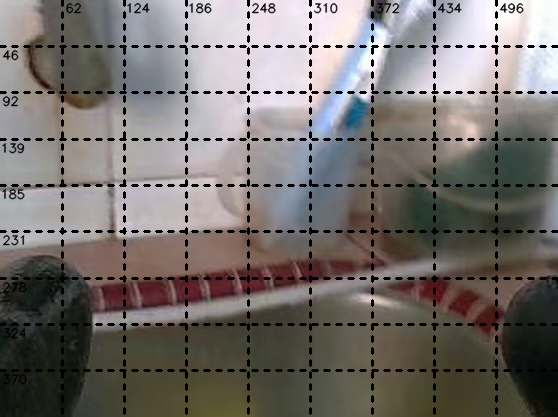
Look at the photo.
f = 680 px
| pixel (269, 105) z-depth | 438mm |
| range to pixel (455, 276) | 402mm |
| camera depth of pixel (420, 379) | 384mm |
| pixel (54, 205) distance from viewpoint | 398mm |
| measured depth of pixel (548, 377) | 92mm |
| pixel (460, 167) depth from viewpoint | 380mm |
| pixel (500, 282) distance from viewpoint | 400mm |
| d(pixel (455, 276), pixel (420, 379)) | 65mm |
